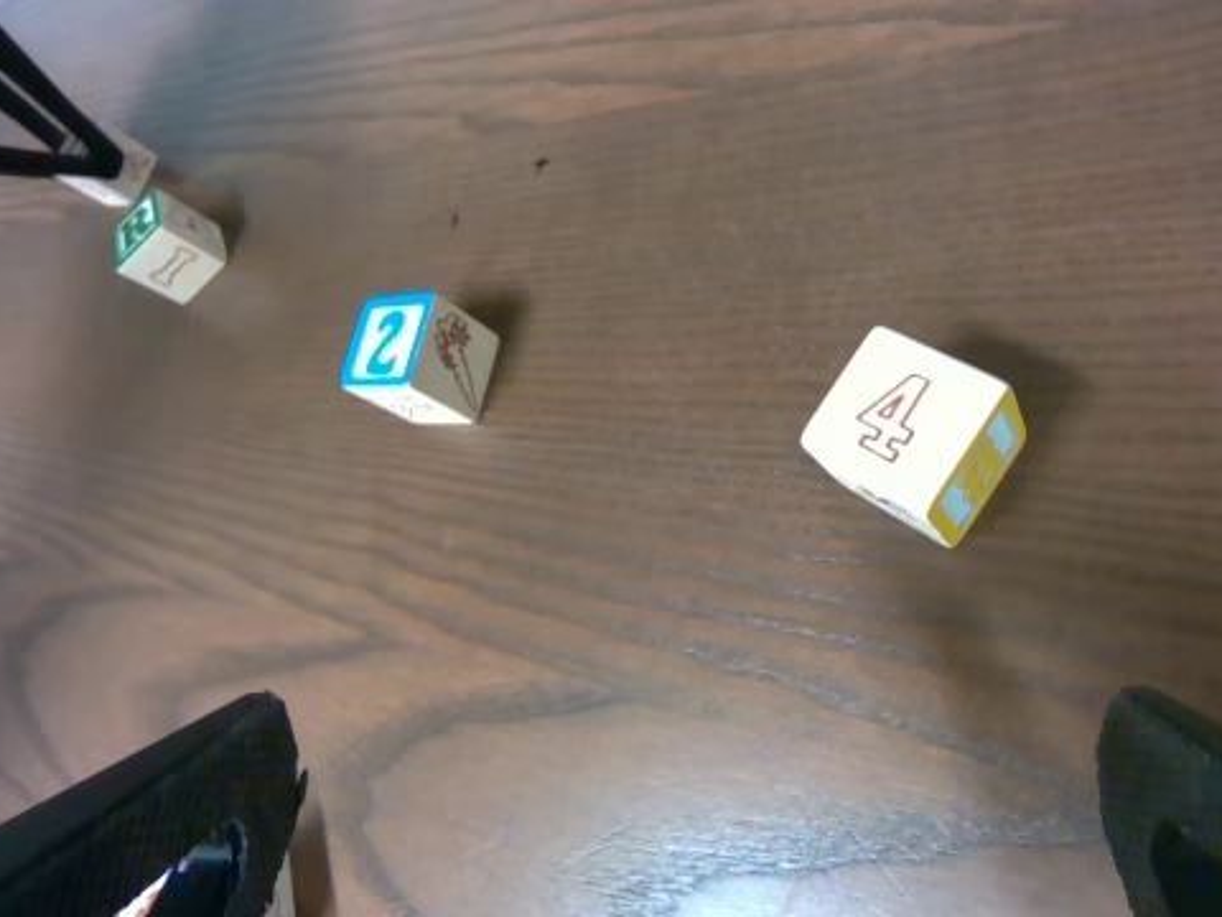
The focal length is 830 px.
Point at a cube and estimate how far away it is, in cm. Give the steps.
Position in the image: (915, 431)
Edges: (838, 380), (998, 480)
Span in pixels = sqrt((998 - 838)**2 + (480 - 380)**2) = 189 px
Real span ~ 3.8 cm
Distance from the camera = focal length * real span / span in pixels = 830 * 3.8 / 189 = 16.7 cm
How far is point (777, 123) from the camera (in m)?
0.238
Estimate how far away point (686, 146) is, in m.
0.252
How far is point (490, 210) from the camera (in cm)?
28.5
